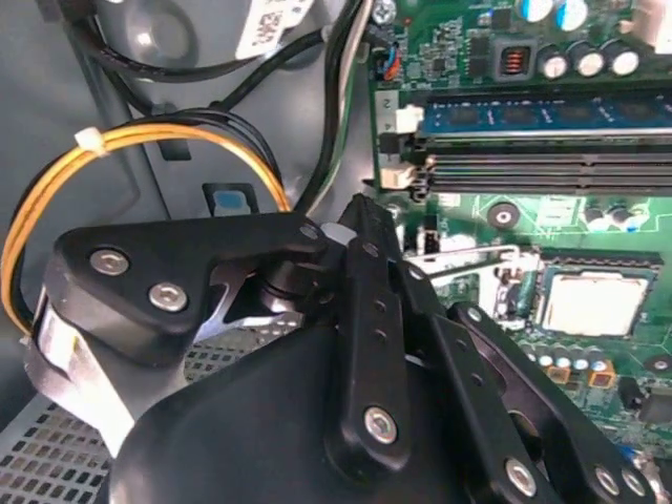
(1) Camera-to-point at (x=507, y=191) range in inches? A rough figure will do. Write numbers in words.
Solution: Six inches
(2) Compute the norm of the vector from the point at (x=123, y=191) to the point at (x=446, y=126). Use inches. A rough figure will do. Write numbers in words.
Solution: Six inches
(3) Not the pixel distance, the real one: how far is the point at (x=541, y=344) from the point at (x=526, y=479) in inches? A rough figure will do. Write numbers in words.
Solution: Six inches
(4) Now find how far the point at (x=376, y=45) is from the point at (x=507, y=191). Use inches. A rough figure will do. Write numbers in words.
Solution: Three inches
(5) Is the point at (x=541, y=344) nearer than 20 inches to the camera or not? Write 1 for yes and 0 for no.
Solution: 1
(6) depth of the point at (x=446, y=126)
Use inches. A rough figure will do. Write numbers in words.
Solution: Five inches
(7) The point at (x=123, y=191) is how far from the camera in inches? A rough figure will do. Write numbers in words.
Solution: Seven inches
(8) Quick one: depth of the point at (x=428, y=243) in inches? A rough figure will do. Write numbers in words.
Solution: Seven inches
